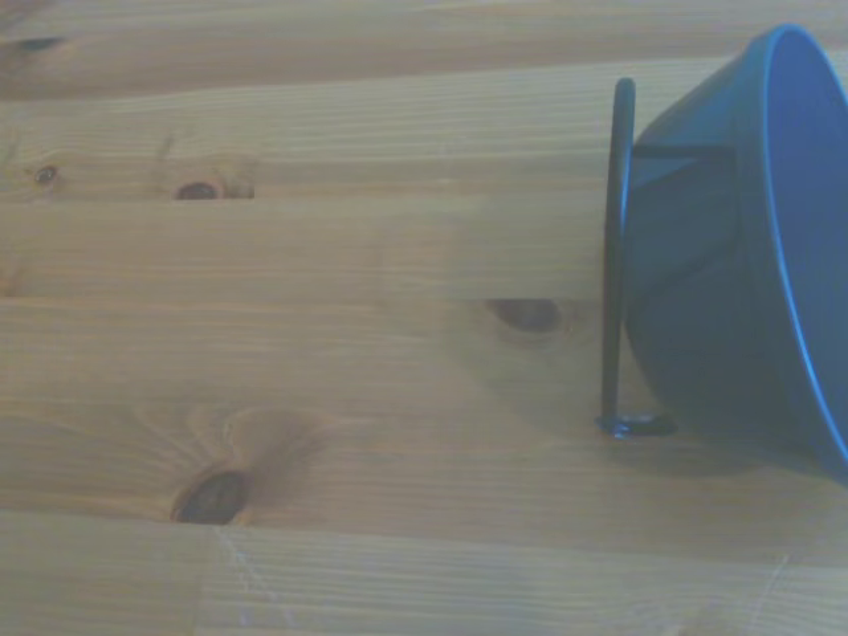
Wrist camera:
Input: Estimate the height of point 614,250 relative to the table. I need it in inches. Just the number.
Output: 4.5
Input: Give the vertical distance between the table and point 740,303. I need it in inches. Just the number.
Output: 4.3
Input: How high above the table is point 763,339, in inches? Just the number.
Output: 4.3
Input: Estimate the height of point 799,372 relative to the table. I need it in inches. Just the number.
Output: 4.3
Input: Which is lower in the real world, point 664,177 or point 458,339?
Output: point 458,339
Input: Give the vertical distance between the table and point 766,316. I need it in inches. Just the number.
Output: 4.4
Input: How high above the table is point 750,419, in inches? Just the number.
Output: 3.4
